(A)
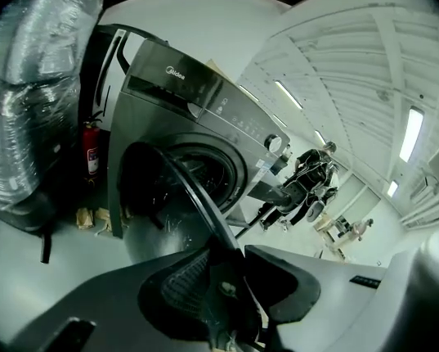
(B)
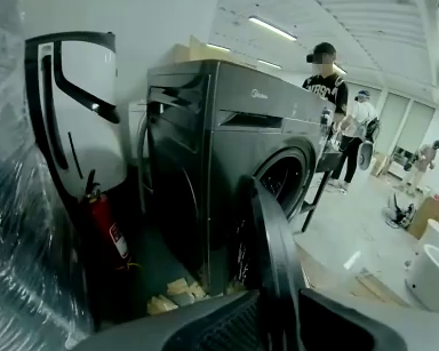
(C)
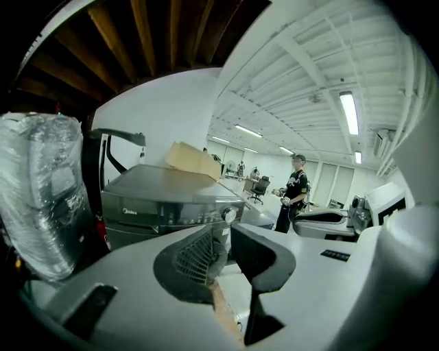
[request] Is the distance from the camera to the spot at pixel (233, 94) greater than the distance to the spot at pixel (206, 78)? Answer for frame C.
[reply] Yes.
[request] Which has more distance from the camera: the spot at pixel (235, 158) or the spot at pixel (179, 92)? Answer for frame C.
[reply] That would be the spot at pixel (235, 158).
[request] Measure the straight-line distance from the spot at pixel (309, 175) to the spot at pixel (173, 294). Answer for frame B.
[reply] 0.80 m
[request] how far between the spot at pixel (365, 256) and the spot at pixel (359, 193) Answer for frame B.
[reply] The distance is about 1.72 m.
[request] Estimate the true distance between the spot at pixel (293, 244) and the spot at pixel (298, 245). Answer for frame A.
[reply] approx 0.20 m
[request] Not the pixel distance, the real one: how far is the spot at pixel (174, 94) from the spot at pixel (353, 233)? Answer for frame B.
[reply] Roughly 2.01 m.
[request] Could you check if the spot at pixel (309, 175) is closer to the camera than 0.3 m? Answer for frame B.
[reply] No.
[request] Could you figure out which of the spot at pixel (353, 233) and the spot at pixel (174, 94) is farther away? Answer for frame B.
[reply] The spot at pixel (353, 233) is deeper.
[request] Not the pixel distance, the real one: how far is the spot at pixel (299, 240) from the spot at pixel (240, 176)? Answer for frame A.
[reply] I'd say 2.70 m.
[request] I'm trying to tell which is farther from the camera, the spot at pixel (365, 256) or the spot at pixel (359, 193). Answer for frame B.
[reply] The spot at pixel (359, 193) is further.
